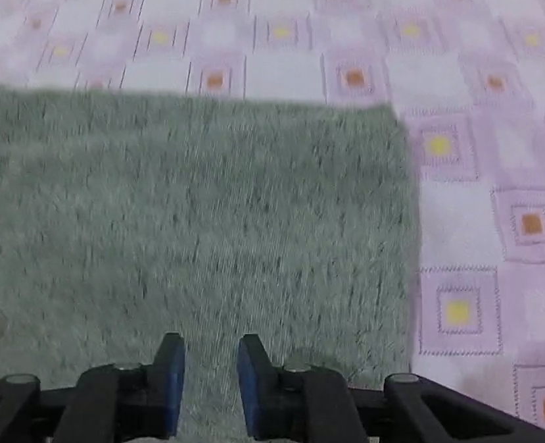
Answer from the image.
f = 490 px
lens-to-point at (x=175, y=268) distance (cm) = 20.2
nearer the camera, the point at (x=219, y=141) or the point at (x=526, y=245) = point at (x=526, y=245)
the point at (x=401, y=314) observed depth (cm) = 17.9
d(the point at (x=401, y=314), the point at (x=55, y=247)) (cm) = 15.7
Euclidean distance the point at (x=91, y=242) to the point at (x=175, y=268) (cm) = 4.5
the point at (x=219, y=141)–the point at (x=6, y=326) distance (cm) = 13.4
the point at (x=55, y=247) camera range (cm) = 21.6
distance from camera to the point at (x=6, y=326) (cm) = 20.1
